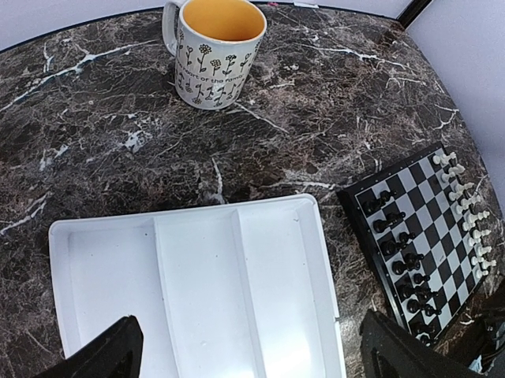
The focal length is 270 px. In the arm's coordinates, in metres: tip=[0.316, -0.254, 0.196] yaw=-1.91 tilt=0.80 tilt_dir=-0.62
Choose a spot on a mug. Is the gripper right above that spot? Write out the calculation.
Mug: pixel (215, 42)
Where the gripper would land: (204, 301)
Error right in the image ≈ -0.013 m, after correcting for the viewing angle (in raw pixels, the point is right of the landing spot)
Error up in the image ≈ 0.216 m
Image right, in the arm's axes = (cos(yaw), sin(yaw)) = (cos(-1.91), sin(-1.91)) = (-0.333, -0.943)
Image up, in the arm's axes = (-sin(yaw), cos(yaw)) = (0.943, -0.333)
Move = error right * image right + error up * image up = -0.013 * (-0.333, -0.943) + 0.216 * (0.943, -0.333) = (0.208, -0.060) m
Target = tip + move = (0.316, -0.254) + (0.208, -0.060) = (0.524, -0.314) m
Distance to move = sqrt(0.208^2 + (-0.060)^2) = 0.216 m
Lined up (within 0.02 m)? 0.216 >= 0.02, so no
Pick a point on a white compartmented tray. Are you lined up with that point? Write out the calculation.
White compartmented tray: pixel (226, 287)
Where the gripper would land: (204, 301)
Error right in the image ≈ 0.023 m
Error up in the image ≈ 0.015 m
Image right, in the arm's axes = (cos(yaw), sin(yaw)) = (cos(-1.91), sin(-1.91)) = (-0.333, -0.943)
Image up, in the arm's axes = (-sin(yaw), cos(yaw)) = (0.943, -0.333)
Move = error right * image right + error up * image up = 0.023 * (-0.333, -0.943) + 0.015 * (0.943, -0.333) = (0.006, -0.027) m
Target = tip + move = (0.316, -0.254) + (0.006, -0.027) = (0.322, -0.281) m
Distance to move = sqrt(0.006^2 + (-0.027)^2) = 0.028 m
Lined up (within 0.02 m)? 0.028 >= 0.02, so no
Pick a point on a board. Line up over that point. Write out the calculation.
Board: pixel (435, 224)
Where the gripper would land: (204, 301)
Error right in the image ≈ 0.345 m
Error up in the image ≈ 0.081 m
Image right, in the arm's axes = (cos(yaw), sin(yaw)) = (cos(-1.91), sin(-1.91)) = (-0.333, -0.943)
Image up, in the arm's axes = (-sin(yaw), cos(yaw)) = (0.943, -0.333)
Move = error right * image right + error up * image up = 0.345 * (-0.333, -0.943) + 0.081 * (0.943, -0.333) = (-0.039, -0.352) m
Target = tip + move = (0.316, -0.254) + (-0.039, -0.352) = (0.277, -0.606) m
Distance to move = sqrt((-0.039)^2 + (-0.352)^2) = 0.354 m
Lined up to begin with (within 0.02 m)? 0.354 >= 0.02, so no
